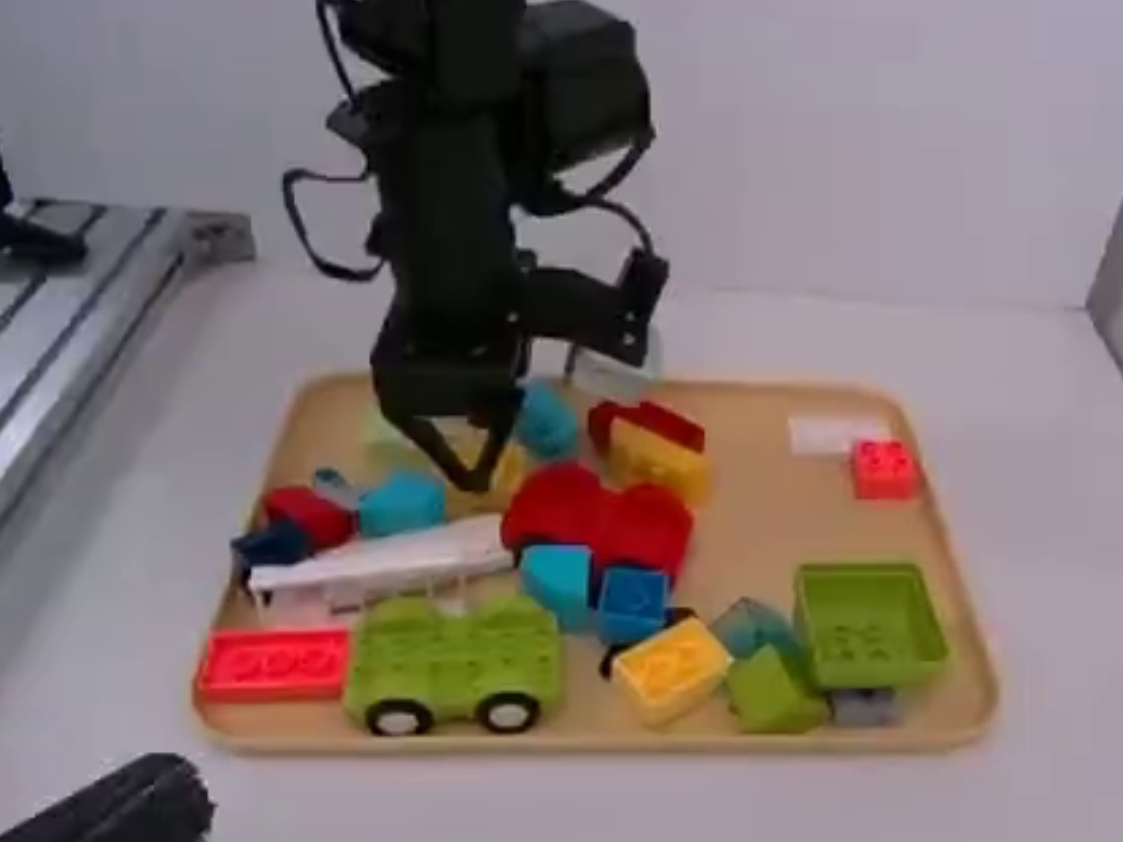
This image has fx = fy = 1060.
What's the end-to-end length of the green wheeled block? 9.6 cm
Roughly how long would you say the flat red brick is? 6.6 cm
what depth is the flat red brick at 48.9 cm
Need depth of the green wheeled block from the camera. 48.4 cm
